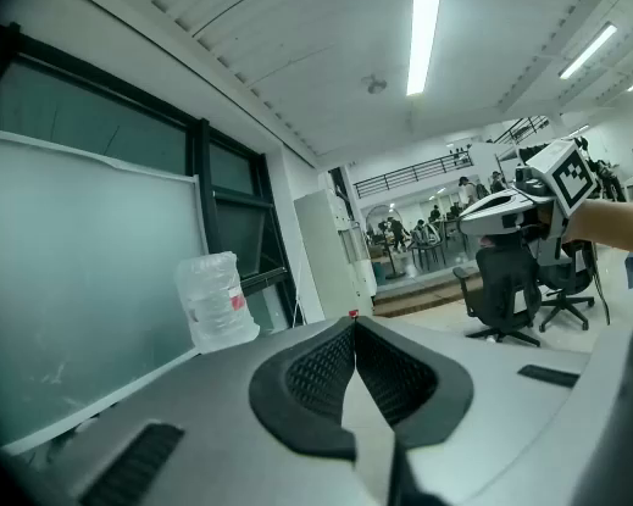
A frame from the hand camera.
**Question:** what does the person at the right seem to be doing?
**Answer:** holding up a hand-held gripper device

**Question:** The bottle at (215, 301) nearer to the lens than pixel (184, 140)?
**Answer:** yes

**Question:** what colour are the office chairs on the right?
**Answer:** the office chairs are black.

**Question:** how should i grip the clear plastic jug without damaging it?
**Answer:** squeeze it gently around the sides, since the thin plastic could dent or crumple.

